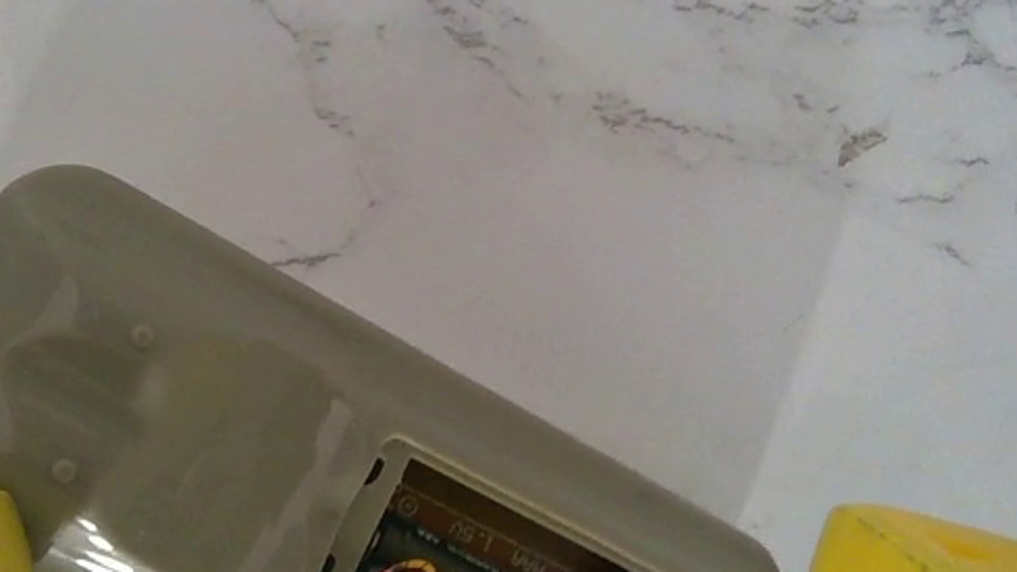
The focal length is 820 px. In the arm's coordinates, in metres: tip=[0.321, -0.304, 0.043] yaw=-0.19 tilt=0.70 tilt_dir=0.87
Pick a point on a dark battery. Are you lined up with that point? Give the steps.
Dark battery: at (408, 562)
Spot straight below the gripper: (394, 526)
Gap right in the image ≈ 0.002 m
Gap up in the image ≈ -0.005 m
Image right, in the arm's axes = (cos(yaw), sin(yaw)) = (cos(-0.19), sin(-0.19)) = (0.982, -0.189)
Image up, in the arm's axes = (-sin(yaw), cos(yaw)) = (0.189, 0.982)
Move = gap right × image right + gap up × image up = 0.002 × (0.982, -0.189) + (-0.005) × (0.189, 0.982) = (0.001, -0.005) m
Goal = tip + move = (0.321, -0.304) + (0.001, -0.005) = (0.322, -0.309) m
Length of the move = √(0.001² + (-0.005)²) = 0.005 m
Lined up (within 0.02 m)? 0.005 < 0.02, so yes
